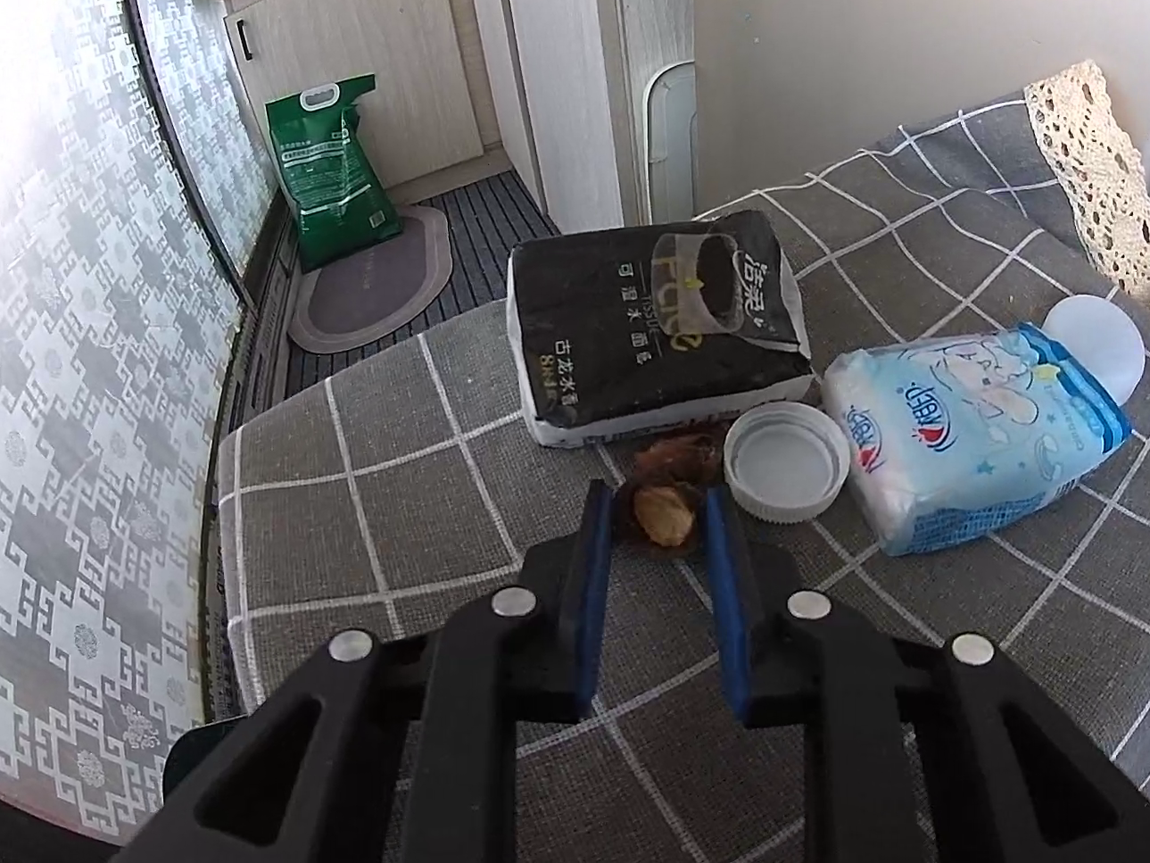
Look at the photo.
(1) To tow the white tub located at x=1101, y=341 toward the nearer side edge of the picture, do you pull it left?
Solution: no
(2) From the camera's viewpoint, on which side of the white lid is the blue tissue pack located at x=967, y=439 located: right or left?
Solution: right
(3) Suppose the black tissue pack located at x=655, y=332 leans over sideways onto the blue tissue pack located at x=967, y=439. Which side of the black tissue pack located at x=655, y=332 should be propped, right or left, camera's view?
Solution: right
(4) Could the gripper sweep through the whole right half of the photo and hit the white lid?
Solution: yes
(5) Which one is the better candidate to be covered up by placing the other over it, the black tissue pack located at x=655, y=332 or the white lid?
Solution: the white lid
